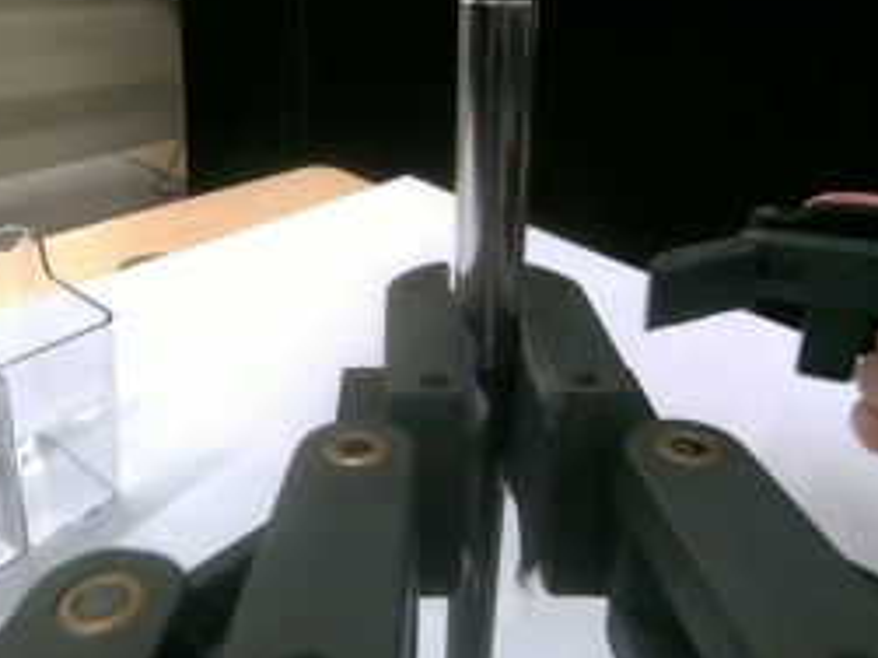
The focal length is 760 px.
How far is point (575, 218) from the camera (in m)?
1.148
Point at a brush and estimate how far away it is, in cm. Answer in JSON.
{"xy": [484, 299], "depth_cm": 9.0}
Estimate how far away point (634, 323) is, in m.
0.491
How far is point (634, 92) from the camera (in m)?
1.033
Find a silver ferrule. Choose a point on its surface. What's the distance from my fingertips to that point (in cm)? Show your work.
Where the fingertips would meet: pixel (472, 329), depth ≈ 11.4 cm
Silver ferrule: pixel (494, 22), depth ≈ 8.0 cm
Ahead = object depth − fingertip depth = 8.0 − 11.4 = -3.4 cm
Right of the fingertips ≈ 0.0 cm
Down from the fingertips ≈ -3.4 cm
Distance = √(ahead² + right² + down²) = √((-3.4)² + 0.0² + (-3.4)²) = 4.8 cm
